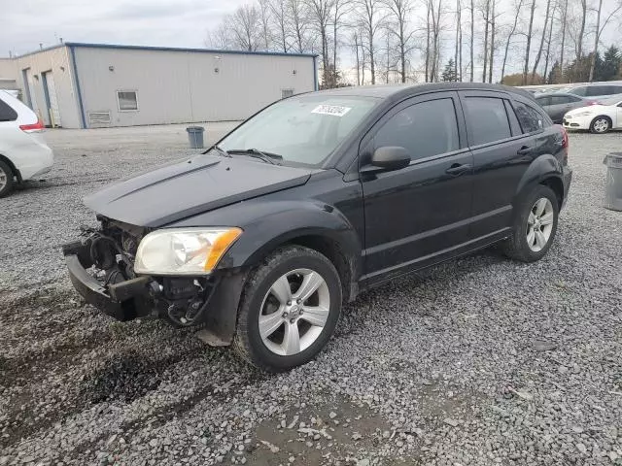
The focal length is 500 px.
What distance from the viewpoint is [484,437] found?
247 cm

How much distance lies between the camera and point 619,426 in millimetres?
2514

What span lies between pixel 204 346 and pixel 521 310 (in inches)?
95.4

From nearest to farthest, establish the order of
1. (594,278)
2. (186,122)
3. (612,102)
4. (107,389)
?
(107,389) → (594,278) → (612,102) → (186,122)

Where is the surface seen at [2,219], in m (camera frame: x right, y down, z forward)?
(-4.23, -0.18, 6.80)

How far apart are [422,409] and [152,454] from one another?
1.41 meters

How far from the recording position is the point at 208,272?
265cm

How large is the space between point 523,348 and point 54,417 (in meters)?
2.87

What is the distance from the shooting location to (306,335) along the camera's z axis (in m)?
3.17

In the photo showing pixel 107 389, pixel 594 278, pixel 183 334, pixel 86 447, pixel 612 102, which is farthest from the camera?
pixel 612 102

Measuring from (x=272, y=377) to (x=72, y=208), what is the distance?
5687mm

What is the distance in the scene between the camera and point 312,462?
7.66ft

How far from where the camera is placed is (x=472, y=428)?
2535mm

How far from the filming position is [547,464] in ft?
7.49

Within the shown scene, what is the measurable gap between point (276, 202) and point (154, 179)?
105 cm

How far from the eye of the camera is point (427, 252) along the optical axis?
381cm

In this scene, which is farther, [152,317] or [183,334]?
[183,334]

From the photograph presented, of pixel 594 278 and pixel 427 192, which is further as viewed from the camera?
pixel 594 278

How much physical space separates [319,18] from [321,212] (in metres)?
61.6

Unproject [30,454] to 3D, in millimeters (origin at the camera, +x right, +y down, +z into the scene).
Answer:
(-1353, 1072, 2393)

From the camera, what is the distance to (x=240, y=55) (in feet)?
109

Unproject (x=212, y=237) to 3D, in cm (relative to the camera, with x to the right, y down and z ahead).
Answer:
(-54, 2, 270)
